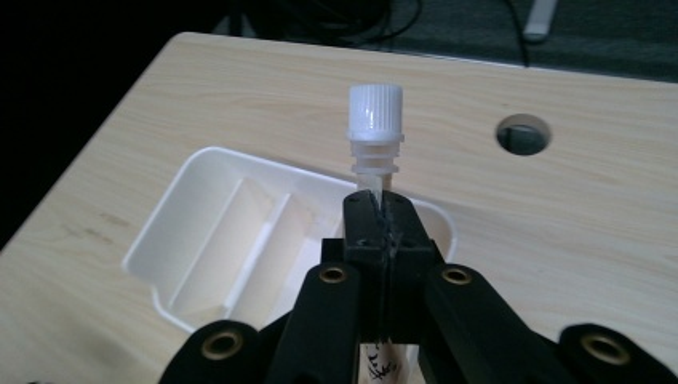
Q: Compute the depth of the point at (253,368) in camera coordinates.
A. 2.6 centimeters
B. 5.4 centimeters
C. 11.2 centimeters
A: B
Q: So how far away from us is the point at (271,159) in this picture?
A. 15.5 centimeters
B. 24.9 centimeters
C. 40.0 centimeters
A: C
Q: how far past the point at (458,144) is the point at (534,53), depth-wise
A. 20.1 centimeters
B. 81.7 centimeters
C. 40.5 centimeters
A: B
Q: For this image, is the point at (210,303) less than 13 centimeters away from the camera?
A. Yes
B. No
A: B
